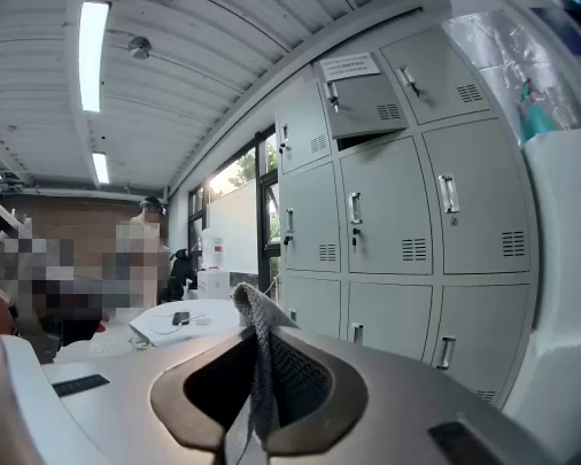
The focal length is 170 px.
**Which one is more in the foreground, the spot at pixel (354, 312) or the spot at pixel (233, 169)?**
The spot at pixel (354, 312).

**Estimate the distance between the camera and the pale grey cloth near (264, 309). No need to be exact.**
About 0.1 m.

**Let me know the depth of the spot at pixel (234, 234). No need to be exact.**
About 2.6 m.

